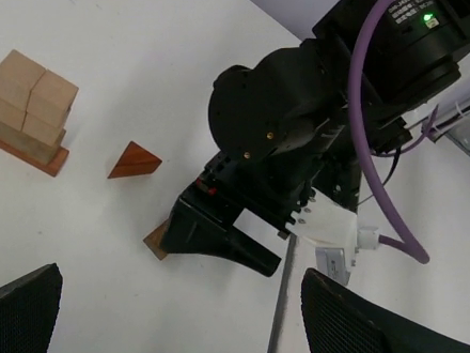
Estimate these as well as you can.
Which sideways direction is away from the wood block tower @ (x=24, y=119) for the gripper, left or right?
(A) right
(B) left

(A) right

Would you say the tan block @ (x=17, y=74) sits to the right of the claw?
(A) Yes
(B) No

(B) No

